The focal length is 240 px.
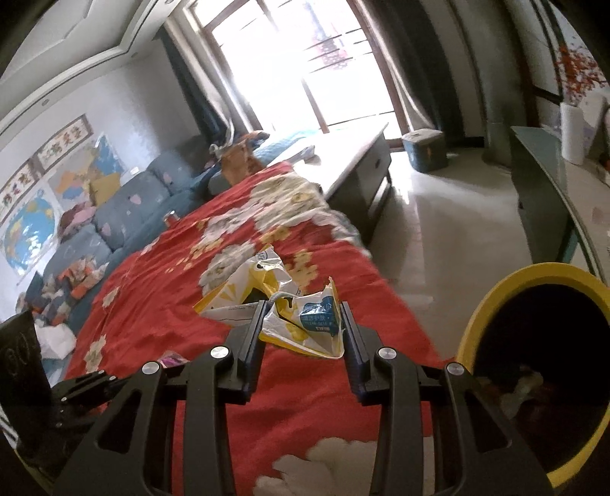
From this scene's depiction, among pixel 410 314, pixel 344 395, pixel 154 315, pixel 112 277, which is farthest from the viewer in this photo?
pixel 112 277

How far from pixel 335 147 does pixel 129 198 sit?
7.436ft

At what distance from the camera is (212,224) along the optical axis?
1.722 feet

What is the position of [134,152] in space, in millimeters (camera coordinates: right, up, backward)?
(-2166, 1262, -2235)

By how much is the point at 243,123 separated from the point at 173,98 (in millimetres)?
1335

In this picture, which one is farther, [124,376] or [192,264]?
[192,264]

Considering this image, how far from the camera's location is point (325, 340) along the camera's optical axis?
10.5cm

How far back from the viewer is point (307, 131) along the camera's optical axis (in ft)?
6.47

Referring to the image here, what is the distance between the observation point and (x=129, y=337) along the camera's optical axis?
12.40 inches

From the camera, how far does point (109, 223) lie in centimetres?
183.5

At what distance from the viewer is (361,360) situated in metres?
0.07

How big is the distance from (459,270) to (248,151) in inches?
41.73

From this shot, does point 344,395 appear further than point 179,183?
No

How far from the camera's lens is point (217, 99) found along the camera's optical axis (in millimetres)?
2116

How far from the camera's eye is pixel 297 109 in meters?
2.19

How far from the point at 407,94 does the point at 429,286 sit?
4.559 feet

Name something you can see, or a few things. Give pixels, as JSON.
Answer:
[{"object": "yellow bin", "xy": [534, 343]}]

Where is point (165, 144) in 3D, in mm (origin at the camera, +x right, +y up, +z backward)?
(-1887, 1447, -2559)
